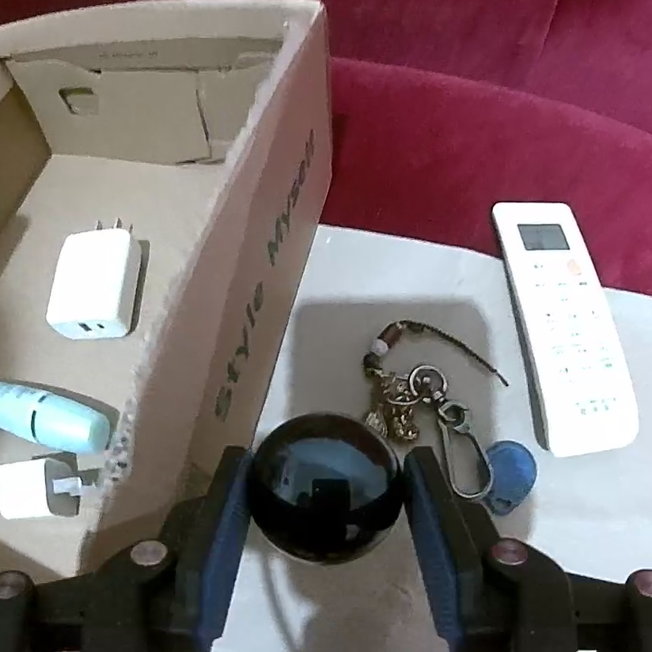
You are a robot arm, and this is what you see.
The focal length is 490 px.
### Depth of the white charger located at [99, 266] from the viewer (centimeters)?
Close to 22.3 centimeters.

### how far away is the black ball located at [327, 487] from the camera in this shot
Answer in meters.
About 0.105 meters from the camera.

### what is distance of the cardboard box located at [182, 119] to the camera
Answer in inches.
Maybe 9.8 inches.

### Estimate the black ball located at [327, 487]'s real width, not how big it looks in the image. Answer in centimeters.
Roughly 3.6 centimeters.

